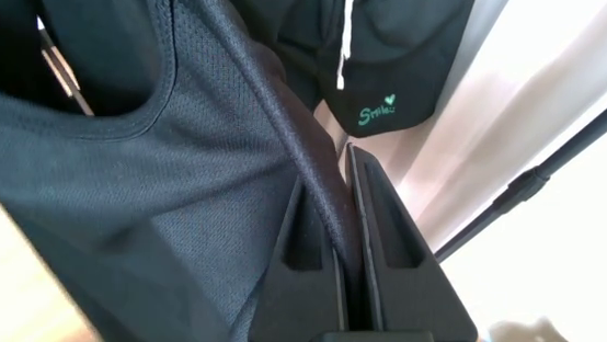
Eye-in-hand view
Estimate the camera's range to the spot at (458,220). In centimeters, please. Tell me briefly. The depth of the spot at (458,220) is 88 centimeters.
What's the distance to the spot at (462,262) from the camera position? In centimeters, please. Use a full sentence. The spot at (462,262) appears at a camera distance of 107 centimeters.
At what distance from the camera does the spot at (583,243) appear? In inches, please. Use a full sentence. The spot at (583,243) lies at roughly 27 inches from the camera.
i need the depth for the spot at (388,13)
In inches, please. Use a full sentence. The estimated depth of the spot at (388,13) from the camera is 19 inches.
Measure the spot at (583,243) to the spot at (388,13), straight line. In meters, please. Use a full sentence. The vector from the spot at (583,243) to the spot at (388,13) has a length of 0.61 meters.
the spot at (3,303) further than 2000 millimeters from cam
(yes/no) no
